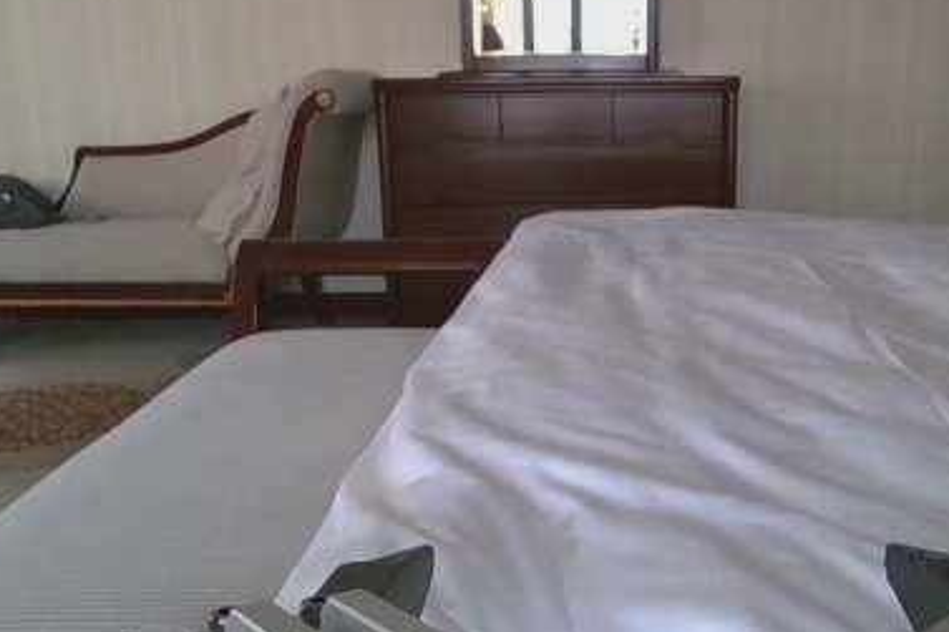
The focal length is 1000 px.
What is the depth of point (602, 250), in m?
1.414
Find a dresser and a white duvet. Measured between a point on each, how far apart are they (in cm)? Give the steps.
Dresser: at (484, 149), depth ≈ 319.7 cm
White duvet: at (668, 436), depth ≈ 67.6 cm
Offset in the image plane ≈ 80.7 cm
Depth offset = 319.7 - 67.6 = 252.1 cm
Straight-line distance = √(offset in the image plane² + depth offset²) = √(80.7² + 252.1²) = 264.7 cm
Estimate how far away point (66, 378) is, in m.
2.983
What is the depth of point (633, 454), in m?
0.642
